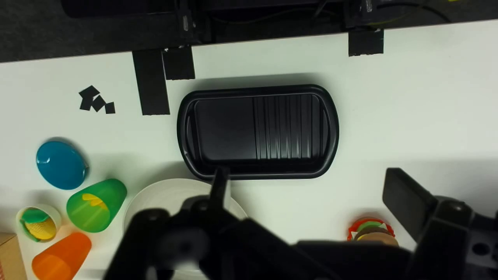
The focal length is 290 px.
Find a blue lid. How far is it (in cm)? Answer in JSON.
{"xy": [61, 164], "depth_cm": 53.4}
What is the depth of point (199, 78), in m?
0.464
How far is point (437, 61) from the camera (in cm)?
41.9
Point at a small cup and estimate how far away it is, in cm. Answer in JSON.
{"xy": [37, 226], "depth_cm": 52.6}
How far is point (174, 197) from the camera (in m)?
0.529
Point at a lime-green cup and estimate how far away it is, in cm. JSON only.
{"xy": [94, 204], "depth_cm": 47.1}
